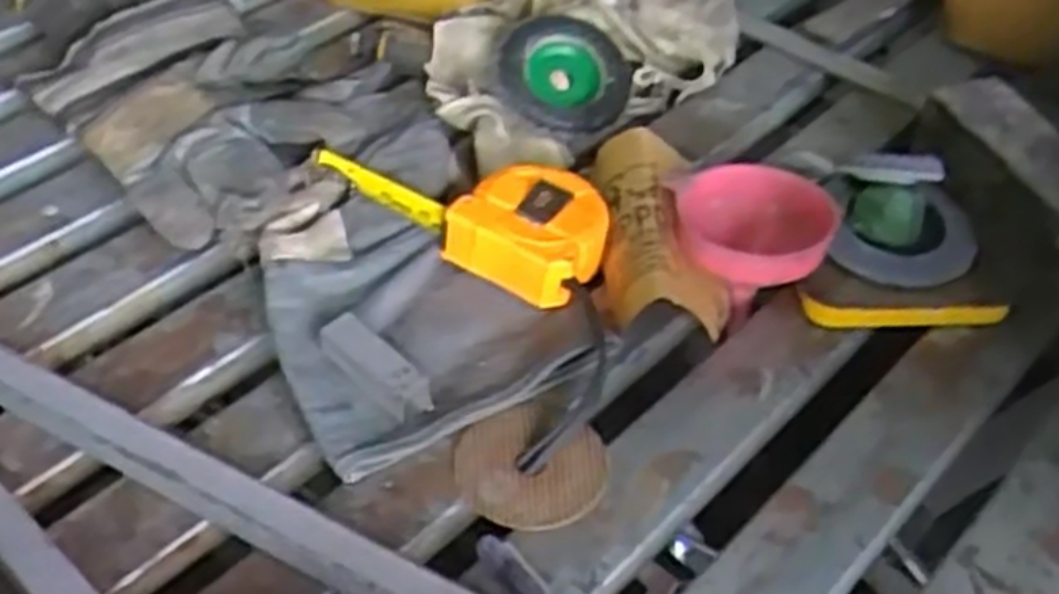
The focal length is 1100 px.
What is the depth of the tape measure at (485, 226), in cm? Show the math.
Endpoints: (325, 149), (585, 282)
Physical size ≈ 16.7 cm
Apparent size = sqrt((585 - 325)^2 + (282 - 149)^2) = 292 px
Depth = focal length * physical size / apparent size = 1100 * 16.7 / 292 = 62.9 cm
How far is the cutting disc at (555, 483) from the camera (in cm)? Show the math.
Endpoints: (452, 465), (608, 465)
Physical size ≈ 7.6 cm
Apparent size = 608 - 452 = 156 px
Depth = focal length * physical size / apparent size = 1100 * 7.6 / 156 = 53.6 cm
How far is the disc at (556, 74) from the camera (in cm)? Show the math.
Endpoints: (497, 74), (631, 74)
Physical size ≈ 8.9 cm
Apparent size = 631 - 497 = 134 px
Depth = focal length * physical size / apparent size = 1100 * 8.9 / 134 = 73.1 cm
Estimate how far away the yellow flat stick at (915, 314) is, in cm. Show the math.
Endpoints: (801, 305), (1004, 318)
Physical size ≈ 11.1 cm
Apparent size = sqrt((1004 - 801)^2 + (318 - 305)^2) = 203 px
Depth = focal length * physical size / apparent size = 1100 * 11.1 / 203 = 60.1 cm
